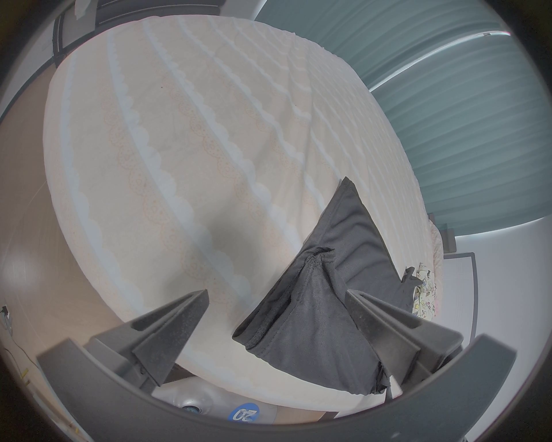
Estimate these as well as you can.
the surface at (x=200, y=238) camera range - 120 millimetres
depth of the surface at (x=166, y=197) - 109 millimetres
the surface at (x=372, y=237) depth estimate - 255 millimetres
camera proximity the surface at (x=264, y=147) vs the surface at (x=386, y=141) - the surface at (x=264, y=147)
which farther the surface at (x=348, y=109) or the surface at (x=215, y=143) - the surface at (x=348, y=109)
